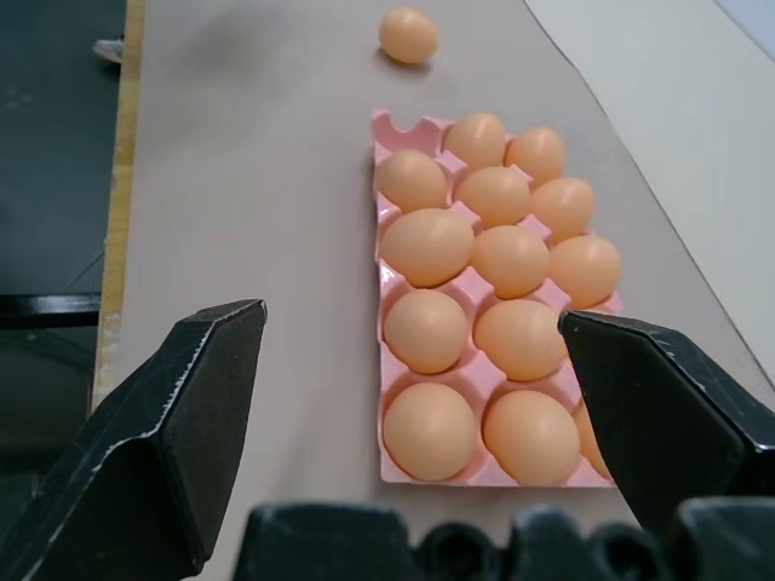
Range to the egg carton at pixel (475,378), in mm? 213 millimetres.
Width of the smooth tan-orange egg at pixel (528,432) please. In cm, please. 3.9 centimetres.
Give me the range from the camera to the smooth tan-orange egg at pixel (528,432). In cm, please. 19.8 centimetres.
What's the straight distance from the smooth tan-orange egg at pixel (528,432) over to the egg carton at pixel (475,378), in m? 0.032 metres.
